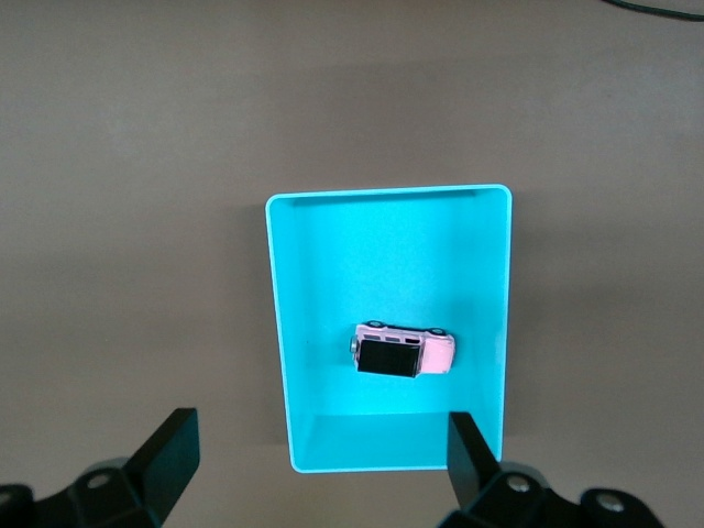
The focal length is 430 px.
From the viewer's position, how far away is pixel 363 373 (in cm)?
57.3

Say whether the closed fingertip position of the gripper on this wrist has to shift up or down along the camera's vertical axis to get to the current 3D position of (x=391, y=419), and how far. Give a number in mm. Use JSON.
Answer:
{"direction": "down", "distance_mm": 149}

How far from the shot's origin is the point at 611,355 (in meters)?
0.553

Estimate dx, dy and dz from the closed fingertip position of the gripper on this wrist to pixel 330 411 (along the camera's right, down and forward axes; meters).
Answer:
(-0.022, 0.142, 0.422)

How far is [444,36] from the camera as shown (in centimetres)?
47.2

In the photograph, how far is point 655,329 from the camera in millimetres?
543

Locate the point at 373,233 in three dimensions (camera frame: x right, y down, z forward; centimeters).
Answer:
(2.3, -4.0, 52.8)

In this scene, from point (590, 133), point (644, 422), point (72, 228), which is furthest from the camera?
point (644, 422)

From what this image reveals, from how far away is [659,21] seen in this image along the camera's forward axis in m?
0.463

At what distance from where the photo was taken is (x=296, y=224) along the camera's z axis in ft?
1.732

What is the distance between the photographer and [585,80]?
0.479 meters

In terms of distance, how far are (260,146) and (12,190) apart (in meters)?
0.317

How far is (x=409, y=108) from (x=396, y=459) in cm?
41.2

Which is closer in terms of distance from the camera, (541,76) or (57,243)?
(541,76)

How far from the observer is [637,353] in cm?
55.1

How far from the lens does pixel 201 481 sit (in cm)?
61.4

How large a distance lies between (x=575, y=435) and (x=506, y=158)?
38.8 centimetres

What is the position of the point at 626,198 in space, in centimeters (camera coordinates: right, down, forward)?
(32.6, -8.1, 50.7)

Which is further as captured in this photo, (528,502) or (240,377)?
(240,377)

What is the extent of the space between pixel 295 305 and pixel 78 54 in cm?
38.3

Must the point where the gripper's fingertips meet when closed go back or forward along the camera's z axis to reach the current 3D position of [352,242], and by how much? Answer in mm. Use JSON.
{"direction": "forward", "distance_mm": 367}

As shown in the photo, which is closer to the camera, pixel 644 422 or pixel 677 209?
pixel 677 209

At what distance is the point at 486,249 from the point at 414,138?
0.154 meters

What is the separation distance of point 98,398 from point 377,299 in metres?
0.414

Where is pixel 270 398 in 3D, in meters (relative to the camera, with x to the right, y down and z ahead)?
(-0.116, 0.182, 0.581)

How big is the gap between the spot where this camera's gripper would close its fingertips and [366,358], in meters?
0.348

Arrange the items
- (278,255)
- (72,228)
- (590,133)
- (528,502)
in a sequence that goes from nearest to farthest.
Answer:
(528,502), (278,255), (590,133), (72,228)
